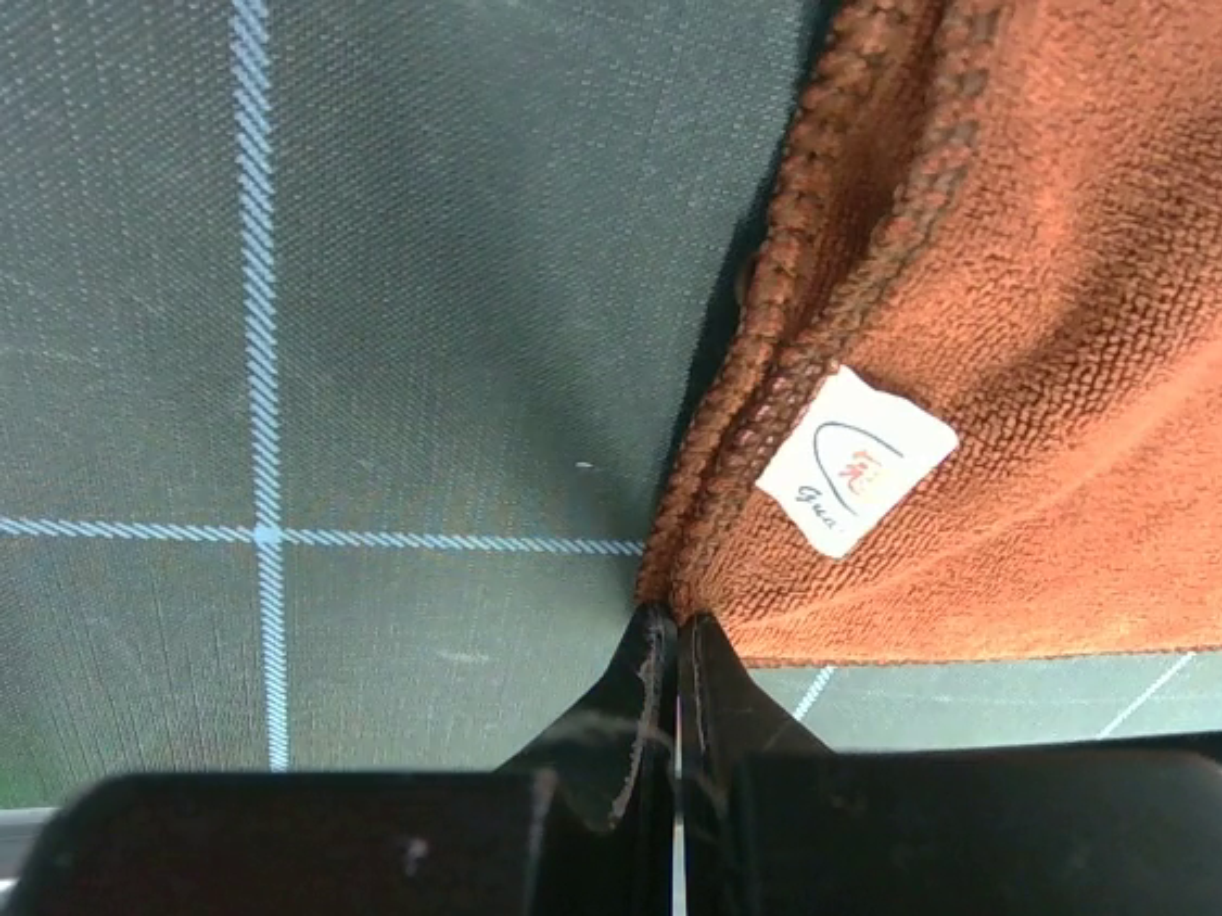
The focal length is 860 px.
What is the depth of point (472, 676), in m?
0.150
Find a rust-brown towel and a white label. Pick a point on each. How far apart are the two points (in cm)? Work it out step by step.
Rust-brown towel: pixel (1088, 226), depth ≈ 10.8 cm
White label: pixel (860, 446), depth ≈ 12.2 cm
Offset across the image ≈ 3.8 cm
Depth offset = 12.2 - 10.8 = 1.4 cm
Straight-line distance = sqrt(offset across the image^2 + depth offset^2) = sqrt(3.8^2 + 1.4^2) = 4.0 cm
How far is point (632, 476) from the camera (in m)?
0.125
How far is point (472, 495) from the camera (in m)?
0.120
